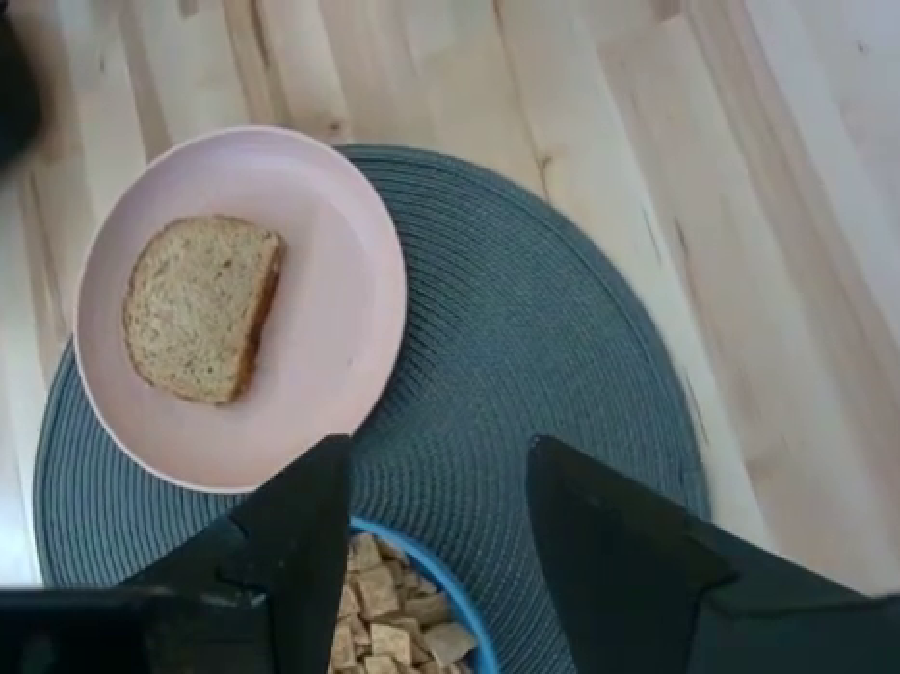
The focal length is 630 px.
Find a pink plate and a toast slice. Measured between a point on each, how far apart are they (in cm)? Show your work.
Pink plate: pixel (259, 174), depth ≈ 34.8 cm
Toast slice: pixel (205, 278), depth ≈ 34.1 cm
Gap in the image plane ≈ 6.5 cm
Depth gap = 34.8 - 34.1 = 0.7 cm
Straight-line distance = sqrt(gap in the image plane^2 + depth gap^2) = sqrt(6.5^2 + 0.7^2) = 6.5 cm
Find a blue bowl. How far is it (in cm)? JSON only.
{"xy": [486, 653], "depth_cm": 23.2}
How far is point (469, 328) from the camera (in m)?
0.319
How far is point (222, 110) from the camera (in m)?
0.376
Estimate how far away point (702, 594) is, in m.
0.058
